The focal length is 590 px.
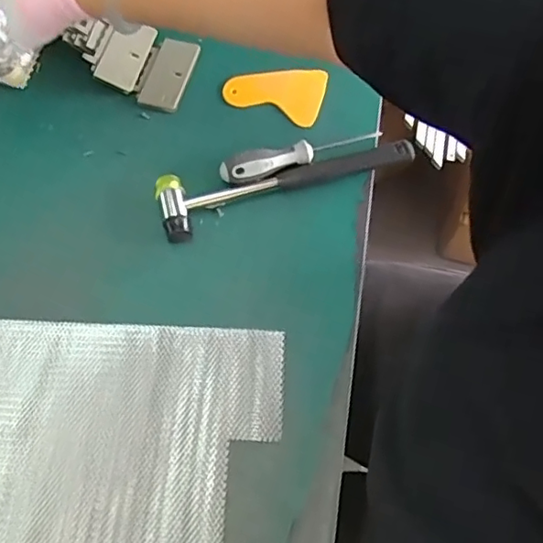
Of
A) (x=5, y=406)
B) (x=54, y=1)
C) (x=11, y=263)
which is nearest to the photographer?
(x=54, y=1)

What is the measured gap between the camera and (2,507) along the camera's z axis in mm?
465

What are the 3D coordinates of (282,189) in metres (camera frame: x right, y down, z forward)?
(0.010, -0.078, 0.546)

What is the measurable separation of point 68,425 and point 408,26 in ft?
1.300

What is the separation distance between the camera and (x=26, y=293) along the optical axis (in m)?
0.543

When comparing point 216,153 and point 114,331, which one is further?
point 216,153

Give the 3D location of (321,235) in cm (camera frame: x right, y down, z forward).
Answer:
(4.6, -3.4, 54.1)

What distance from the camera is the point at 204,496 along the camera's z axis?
1.537ft

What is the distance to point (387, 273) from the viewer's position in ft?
2.317

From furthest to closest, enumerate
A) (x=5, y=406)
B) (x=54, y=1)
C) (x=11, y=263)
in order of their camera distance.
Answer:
(x=11, y=263), (x=5, y=406), (x=54, y=1)

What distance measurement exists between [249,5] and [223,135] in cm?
18.5

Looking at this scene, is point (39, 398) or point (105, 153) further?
point (105, 153)

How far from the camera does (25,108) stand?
22.81 inches

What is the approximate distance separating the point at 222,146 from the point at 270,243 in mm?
114

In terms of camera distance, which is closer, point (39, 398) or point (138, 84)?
point (39, 398)

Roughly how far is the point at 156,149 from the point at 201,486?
1.035 feet

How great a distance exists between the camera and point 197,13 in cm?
42.5

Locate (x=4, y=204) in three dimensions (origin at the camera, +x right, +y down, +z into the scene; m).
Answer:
(-0.258, -0.065, 0.558)

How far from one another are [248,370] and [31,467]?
0.187m

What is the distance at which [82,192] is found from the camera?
0.564m

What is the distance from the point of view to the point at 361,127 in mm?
573

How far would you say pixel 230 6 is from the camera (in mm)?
410

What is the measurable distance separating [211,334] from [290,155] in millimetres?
181
